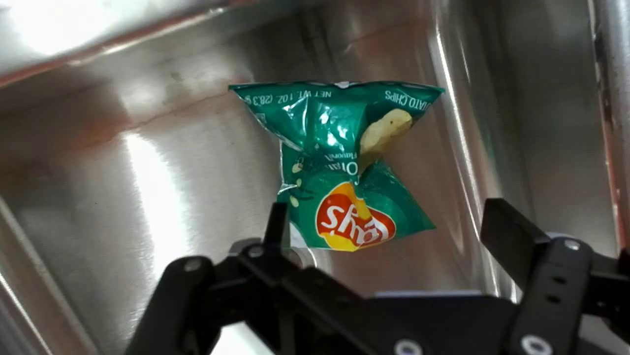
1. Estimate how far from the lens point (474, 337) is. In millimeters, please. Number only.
82
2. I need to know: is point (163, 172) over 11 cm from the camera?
Yes.
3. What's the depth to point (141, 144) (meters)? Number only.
0.258
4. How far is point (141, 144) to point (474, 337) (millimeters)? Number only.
246
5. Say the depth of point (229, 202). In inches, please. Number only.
10.8
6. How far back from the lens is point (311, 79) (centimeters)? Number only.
25.4
